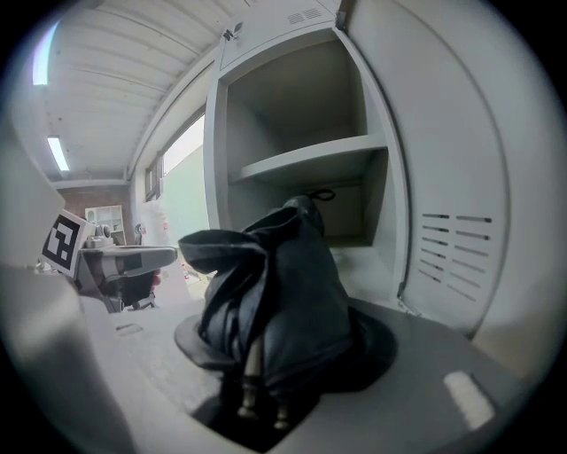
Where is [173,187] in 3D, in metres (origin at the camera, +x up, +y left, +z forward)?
(0.596, 1.704, 1.661)

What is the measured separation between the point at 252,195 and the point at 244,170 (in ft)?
0.31

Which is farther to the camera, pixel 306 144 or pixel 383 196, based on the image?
pixel 306 144

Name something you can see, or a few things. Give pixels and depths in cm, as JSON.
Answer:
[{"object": "shelf", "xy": [310, 161], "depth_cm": 20.3}]

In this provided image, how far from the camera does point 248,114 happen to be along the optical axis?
0.31 m

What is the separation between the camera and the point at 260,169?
231mm

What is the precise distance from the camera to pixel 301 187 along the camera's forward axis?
0.54 m

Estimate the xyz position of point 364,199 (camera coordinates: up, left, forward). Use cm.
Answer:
(9.0, -26.3, 39.6)

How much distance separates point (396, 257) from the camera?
4.47 inches

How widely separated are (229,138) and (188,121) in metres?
2.09

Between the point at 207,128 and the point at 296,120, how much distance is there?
33.9cm

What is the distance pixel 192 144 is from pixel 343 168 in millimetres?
1939

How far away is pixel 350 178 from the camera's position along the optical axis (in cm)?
42.0

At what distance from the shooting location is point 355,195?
0.47 metres

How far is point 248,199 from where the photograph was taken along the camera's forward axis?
1.055ft

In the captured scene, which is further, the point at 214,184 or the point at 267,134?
the point at 267,134

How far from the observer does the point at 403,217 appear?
107 mm

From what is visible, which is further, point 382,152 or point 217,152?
point 217,152
